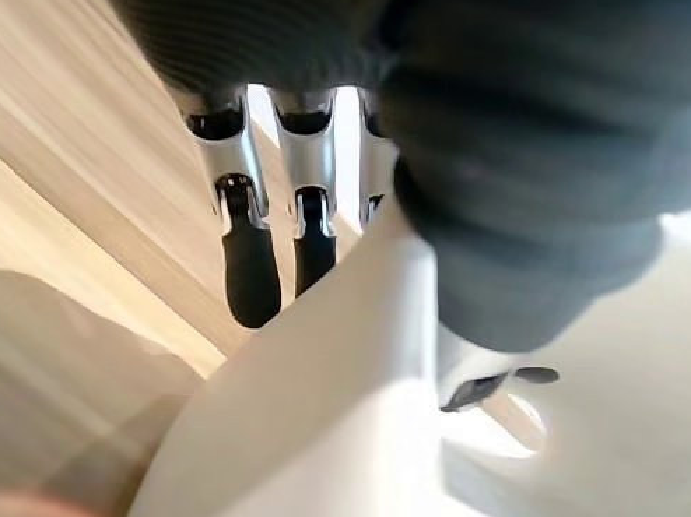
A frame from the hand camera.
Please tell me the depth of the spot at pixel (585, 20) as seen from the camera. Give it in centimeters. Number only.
5
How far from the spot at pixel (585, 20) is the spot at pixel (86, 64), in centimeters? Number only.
12
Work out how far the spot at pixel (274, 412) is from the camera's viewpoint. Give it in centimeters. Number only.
7
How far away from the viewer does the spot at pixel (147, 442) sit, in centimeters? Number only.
9
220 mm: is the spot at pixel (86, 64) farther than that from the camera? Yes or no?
No
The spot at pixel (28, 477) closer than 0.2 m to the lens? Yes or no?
Yes
